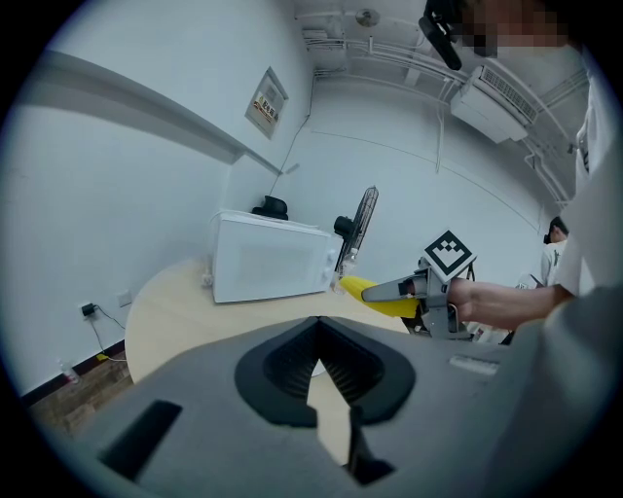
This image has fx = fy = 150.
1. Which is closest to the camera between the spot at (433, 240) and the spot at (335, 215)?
the spot at (433, 240)
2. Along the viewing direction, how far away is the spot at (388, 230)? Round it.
1.6 m
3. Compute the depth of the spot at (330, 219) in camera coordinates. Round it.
1.7 m
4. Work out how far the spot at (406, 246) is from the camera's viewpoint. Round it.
1.5 m
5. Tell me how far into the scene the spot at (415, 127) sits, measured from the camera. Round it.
1.3 m
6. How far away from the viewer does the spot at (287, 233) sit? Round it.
0.4 m
